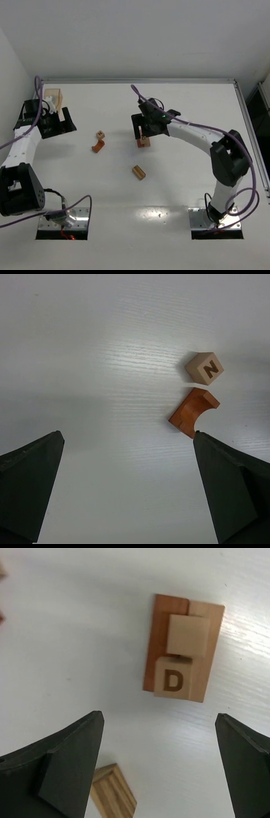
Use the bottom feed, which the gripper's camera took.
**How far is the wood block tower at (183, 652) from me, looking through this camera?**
18.4 centimeters

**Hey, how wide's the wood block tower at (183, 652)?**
6.0 centimeters

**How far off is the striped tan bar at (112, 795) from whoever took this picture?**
24.8 centimeters

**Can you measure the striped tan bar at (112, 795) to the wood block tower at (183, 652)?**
17.0 centimeters

